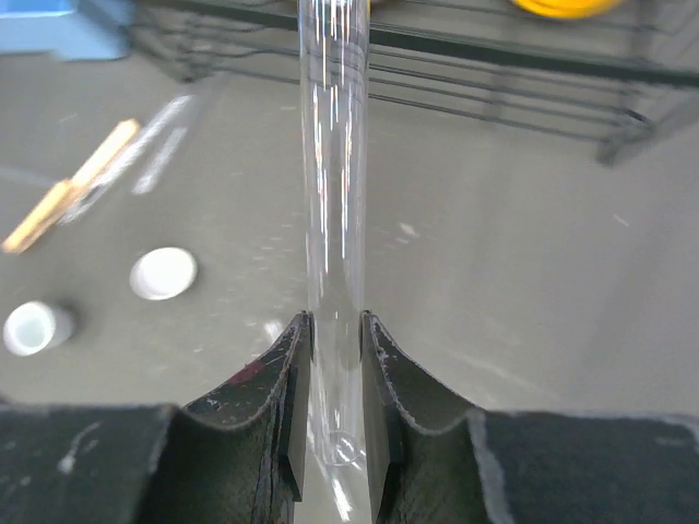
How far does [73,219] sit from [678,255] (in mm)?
548

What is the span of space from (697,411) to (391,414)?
371 millimetres

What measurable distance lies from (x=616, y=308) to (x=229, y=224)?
0.34 meters

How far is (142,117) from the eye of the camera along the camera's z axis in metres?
0.42

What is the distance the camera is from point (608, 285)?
340mm

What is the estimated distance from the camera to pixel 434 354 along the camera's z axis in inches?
14.10

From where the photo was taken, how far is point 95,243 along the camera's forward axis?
422 mm

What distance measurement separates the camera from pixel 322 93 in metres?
0.12

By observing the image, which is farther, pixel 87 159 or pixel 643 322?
pixel 87 159

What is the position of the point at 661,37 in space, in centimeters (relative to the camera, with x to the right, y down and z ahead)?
(25.2, -18.4, 34.2)

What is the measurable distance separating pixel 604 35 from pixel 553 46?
0.04 meters

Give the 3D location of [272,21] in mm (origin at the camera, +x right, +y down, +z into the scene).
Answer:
(-44, -139, 242)

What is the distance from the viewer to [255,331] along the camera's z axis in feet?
1.27

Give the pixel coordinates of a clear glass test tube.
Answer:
(332, 163)

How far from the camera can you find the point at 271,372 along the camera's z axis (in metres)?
0.09

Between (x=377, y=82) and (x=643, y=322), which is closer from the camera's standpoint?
(x=643, y=322)

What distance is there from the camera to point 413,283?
366mm

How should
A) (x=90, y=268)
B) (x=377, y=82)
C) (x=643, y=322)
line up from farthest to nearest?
(x=90, y=268), (x=377, y=82), (x=643, y=322)
